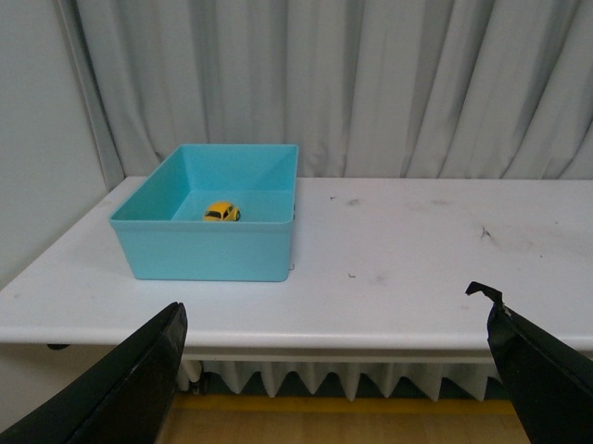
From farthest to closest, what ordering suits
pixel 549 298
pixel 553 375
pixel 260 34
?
pixel 260 34
pixel 549 298
pixel 553 375

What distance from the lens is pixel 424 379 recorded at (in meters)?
0.893

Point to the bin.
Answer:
(208, 254)

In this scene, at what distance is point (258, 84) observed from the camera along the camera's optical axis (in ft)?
2.252

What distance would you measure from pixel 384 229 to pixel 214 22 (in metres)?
0.465

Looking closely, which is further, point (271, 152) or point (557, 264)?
point (271, 152)

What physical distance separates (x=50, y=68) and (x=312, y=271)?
541 millimetres

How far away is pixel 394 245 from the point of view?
594 millimetres

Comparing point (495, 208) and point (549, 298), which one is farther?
point (495, 208)

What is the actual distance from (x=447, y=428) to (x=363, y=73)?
2.855 ft

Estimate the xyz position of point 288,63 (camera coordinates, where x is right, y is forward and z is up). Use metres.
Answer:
(-0.013, 0.658, 0.293)

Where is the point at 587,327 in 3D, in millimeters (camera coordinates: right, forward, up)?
(357, 449, -123)

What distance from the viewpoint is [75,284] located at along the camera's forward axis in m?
0.510

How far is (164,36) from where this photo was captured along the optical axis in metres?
0.635

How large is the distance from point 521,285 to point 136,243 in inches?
20.88

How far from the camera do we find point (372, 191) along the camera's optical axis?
0.790m

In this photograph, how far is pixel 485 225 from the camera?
2.136 feet

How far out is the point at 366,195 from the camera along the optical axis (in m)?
0.772
